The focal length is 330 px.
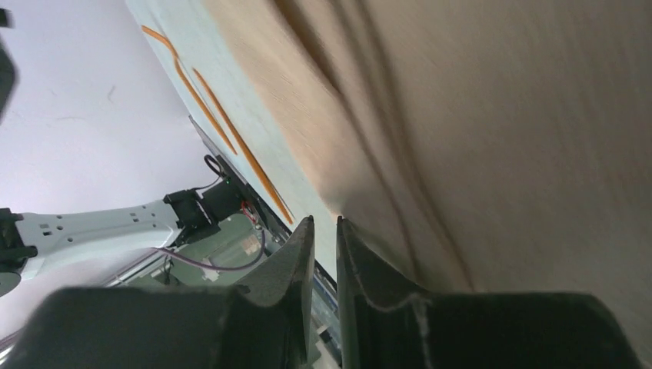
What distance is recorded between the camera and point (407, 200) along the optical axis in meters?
0.104

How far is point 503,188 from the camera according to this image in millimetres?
75

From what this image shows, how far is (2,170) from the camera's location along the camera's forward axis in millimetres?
655

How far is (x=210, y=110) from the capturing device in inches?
16.45

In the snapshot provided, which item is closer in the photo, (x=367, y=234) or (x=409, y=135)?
(x=409, y=135)

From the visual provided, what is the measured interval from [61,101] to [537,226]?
84.5cm

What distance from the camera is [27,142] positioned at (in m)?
0.657

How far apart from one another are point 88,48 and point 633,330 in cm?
84.3

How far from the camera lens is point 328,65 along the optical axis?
0.096 meters

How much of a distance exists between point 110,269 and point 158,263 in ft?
0.372

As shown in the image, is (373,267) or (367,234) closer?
(373,267)

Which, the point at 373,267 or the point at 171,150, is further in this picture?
the point at 171,150

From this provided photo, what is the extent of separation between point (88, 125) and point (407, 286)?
0.836 meters

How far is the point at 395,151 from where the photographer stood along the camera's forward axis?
0.096 meters

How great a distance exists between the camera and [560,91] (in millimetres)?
53

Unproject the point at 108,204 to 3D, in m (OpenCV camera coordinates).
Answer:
(-0.534, 0.047, 0.795)

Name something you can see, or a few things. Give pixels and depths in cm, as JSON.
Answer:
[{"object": "cloth", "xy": [500, 116], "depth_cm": 6.5}]

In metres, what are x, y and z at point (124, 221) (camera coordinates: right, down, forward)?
(-0.285, 0.051, 0.458)
